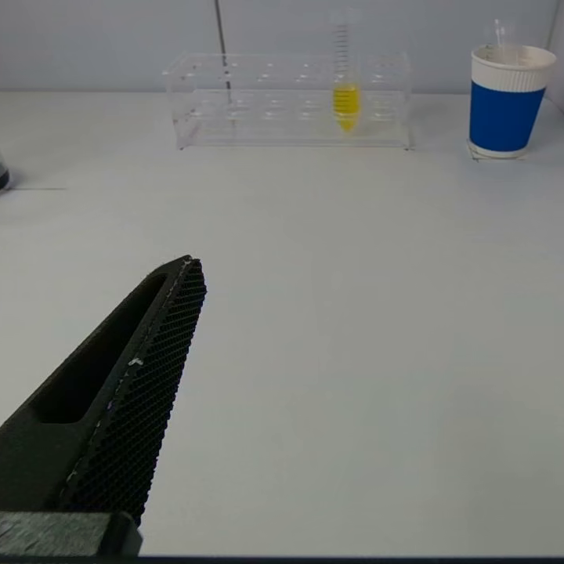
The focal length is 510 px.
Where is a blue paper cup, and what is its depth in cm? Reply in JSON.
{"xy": [511, 67], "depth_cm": 44.1}
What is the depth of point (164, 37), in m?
0.620
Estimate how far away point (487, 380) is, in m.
0.279
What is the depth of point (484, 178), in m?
0.470
